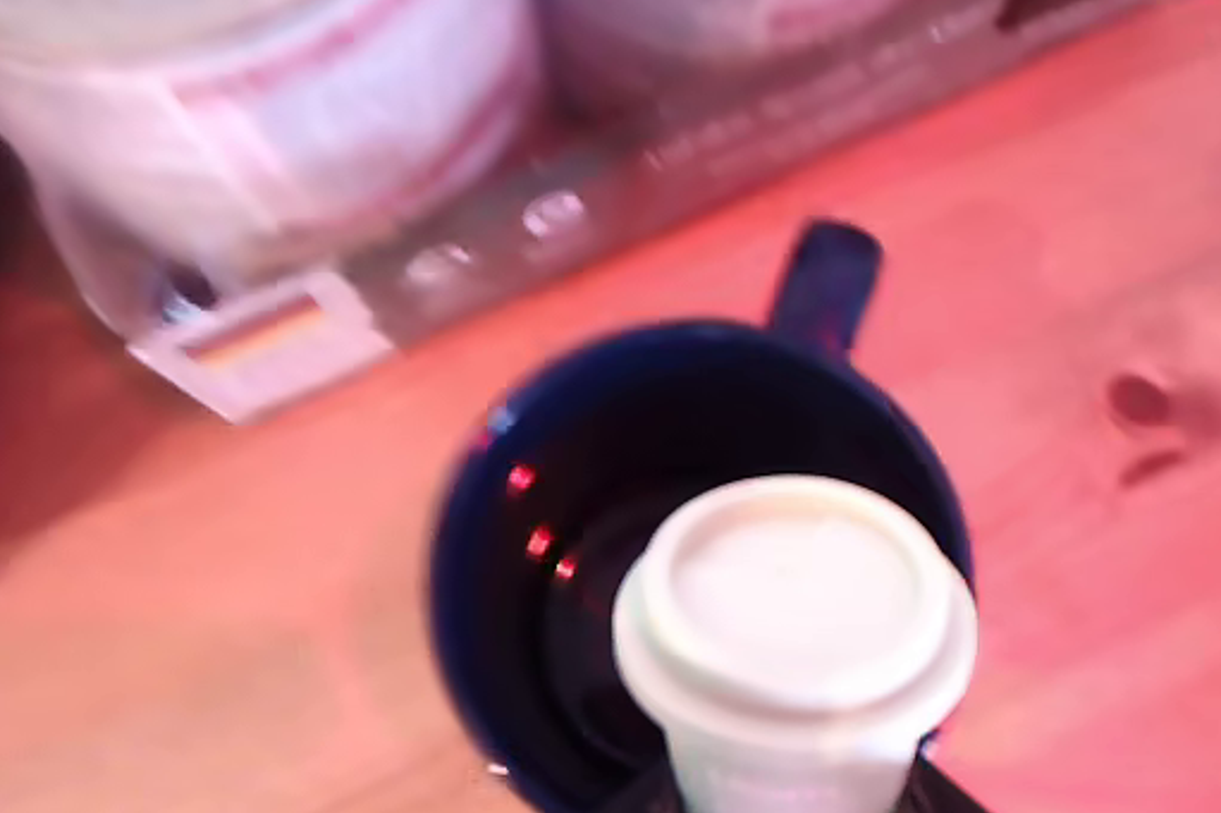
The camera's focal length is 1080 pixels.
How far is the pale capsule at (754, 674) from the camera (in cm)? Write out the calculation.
True size ≈ 3.1 cm
Edge pixels: (614, 605), (916, 755)
Size in pixels = √((916 - 614)² + (755 - 605)²) = 337 px
Distance = focal length × true size / size in pixels = 1080 × 3.1 / 337 = 9.9 cm
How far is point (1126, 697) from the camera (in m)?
0.245
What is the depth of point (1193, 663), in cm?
24.7
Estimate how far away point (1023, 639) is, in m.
0.245
